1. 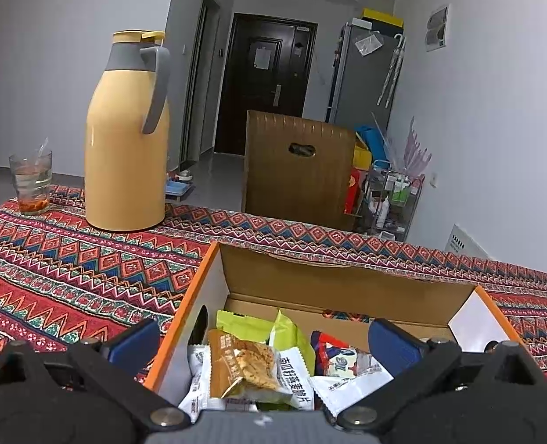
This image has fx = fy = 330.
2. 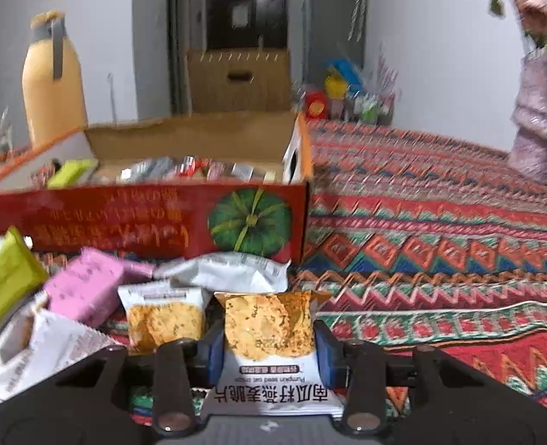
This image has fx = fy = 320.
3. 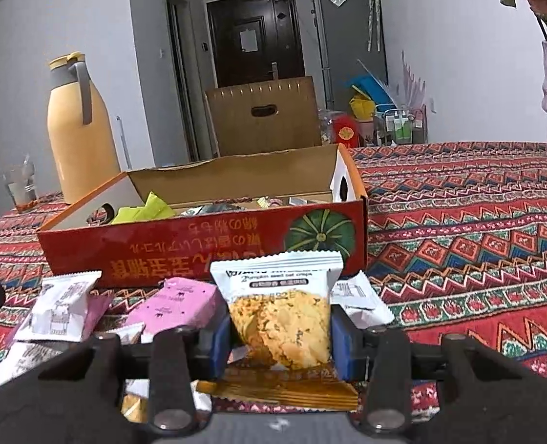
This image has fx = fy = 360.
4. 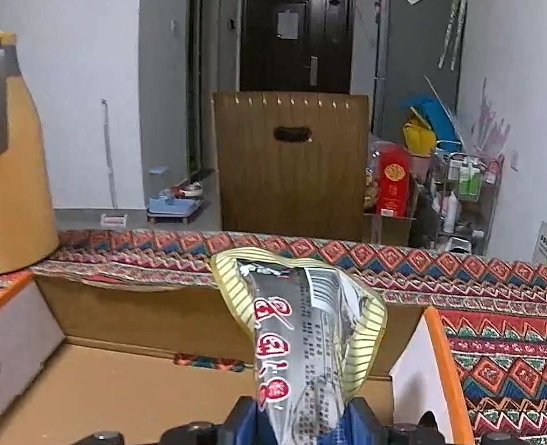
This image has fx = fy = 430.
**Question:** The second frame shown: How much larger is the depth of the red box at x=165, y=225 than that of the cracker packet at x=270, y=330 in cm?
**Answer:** 10.0 centimeters

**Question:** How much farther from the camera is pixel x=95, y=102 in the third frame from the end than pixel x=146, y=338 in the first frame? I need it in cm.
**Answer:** 239.2 centimeters

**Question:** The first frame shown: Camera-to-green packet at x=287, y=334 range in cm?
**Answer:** 26.0 centimeters

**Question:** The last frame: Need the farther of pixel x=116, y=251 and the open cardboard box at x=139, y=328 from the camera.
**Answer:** pixel x=116, y=251

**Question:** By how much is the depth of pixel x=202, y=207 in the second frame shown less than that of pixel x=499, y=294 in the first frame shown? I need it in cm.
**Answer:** 27.0 centimeters

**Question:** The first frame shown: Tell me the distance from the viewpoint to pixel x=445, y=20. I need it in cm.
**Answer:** 163.6 centimeters

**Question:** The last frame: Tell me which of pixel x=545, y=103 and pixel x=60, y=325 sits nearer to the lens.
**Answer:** pixel x=60, y=325

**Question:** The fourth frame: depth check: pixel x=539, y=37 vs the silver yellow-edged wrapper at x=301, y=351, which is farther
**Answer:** pixel x=539, y=37

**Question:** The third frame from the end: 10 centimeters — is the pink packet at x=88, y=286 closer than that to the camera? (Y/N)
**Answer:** N

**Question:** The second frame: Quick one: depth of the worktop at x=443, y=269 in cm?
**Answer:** 23.8 centimeters

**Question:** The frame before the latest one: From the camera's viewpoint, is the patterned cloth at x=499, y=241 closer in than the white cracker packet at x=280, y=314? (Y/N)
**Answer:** N

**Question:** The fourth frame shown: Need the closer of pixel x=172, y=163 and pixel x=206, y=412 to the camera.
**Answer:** pixel x=206, y=412

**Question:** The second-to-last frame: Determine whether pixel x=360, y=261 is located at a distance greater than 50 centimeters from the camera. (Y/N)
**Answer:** N

